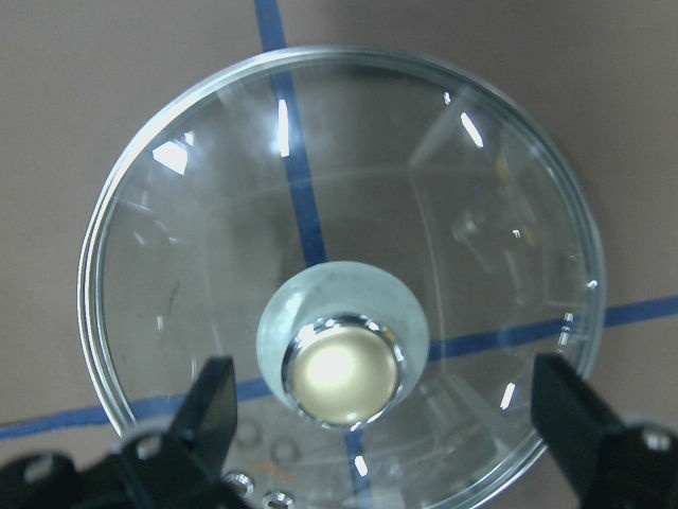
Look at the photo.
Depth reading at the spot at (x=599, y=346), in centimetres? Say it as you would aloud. Twenty-four centimetres
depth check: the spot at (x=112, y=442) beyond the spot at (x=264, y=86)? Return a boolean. True
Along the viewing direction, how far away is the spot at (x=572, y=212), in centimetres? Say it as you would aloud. Twenty-two centimetres
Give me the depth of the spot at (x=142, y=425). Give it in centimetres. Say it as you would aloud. Twenty-four centimetres
